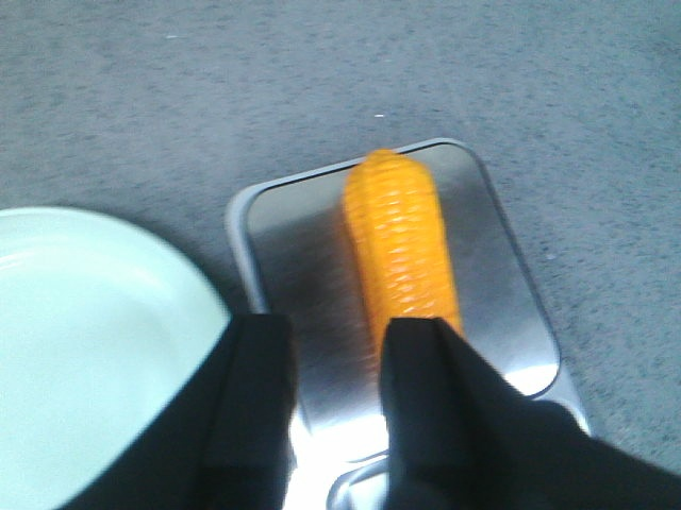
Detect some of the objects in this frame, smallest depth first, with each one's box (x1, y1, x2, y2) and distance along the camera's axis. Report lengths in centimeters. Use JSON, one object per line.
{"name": "orange toy corn", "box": [343, 149, 463, 347], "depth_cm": 23.6}
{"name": "light green plate", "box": [0, 207, 229, 510], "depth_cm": 26.7}
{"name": "silver metal tray", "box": [226, 139, 587, 509], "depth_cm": 26.8}

